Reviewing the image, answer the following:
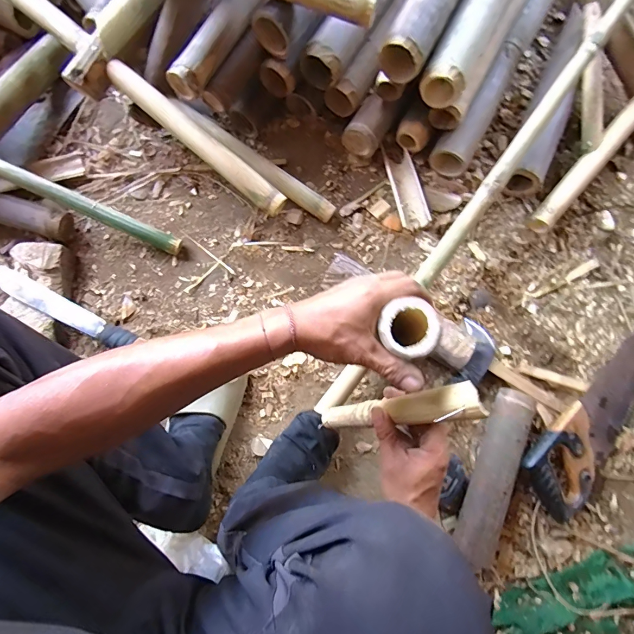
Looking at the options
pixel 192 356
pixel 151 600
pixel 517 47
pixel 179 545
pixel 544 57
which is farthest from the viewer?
pixel 544 57

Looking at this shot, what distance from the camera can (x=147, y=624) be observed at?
33.8 cm

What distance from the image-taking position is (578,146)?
71.8 cm

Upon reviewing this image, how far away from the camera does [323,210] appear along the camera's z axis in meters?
0.678

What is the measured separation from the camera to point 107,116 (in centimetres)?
73.9

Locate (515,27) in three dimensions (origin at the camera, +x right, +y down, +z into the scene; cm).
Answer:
(37.4, -54.4, 69.9)

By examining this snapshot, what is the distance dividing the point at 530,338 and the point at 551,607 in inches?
16.03

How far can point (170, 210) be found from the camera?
71.4cm

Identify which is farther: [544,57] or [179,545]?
[544,57]

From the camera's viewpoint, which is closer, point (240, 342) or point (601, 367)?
point (240, 342)

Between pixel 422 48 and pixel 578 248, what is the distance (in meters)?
0.458

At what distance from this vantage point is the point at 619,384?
0.614 meters

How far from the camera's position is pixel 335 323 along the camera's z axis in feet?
1.021

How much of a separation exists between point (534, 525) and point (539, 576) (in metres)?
0.070

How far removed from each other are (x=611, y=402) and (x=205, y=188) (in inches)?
31.78

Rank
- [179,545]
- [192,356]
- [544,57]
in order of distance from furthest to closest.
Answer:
[544,57] → [179,545] → [192,356]

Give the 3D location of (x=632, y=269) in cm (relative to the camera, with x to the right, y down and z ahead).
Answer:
(58.3, -8.8, 68.7)

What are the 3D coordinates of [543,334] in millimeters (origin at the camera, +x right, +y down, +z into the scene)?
(402, 30, 658)

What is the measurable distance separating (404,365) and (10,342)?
1.168ft

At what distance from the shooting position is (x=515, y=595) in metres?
0.568

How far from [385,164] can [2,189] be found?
71.6 cm

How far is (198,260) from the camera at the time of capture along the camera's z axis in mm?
692

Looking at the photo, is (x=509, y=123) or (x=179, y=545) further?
(x=509, y=123)
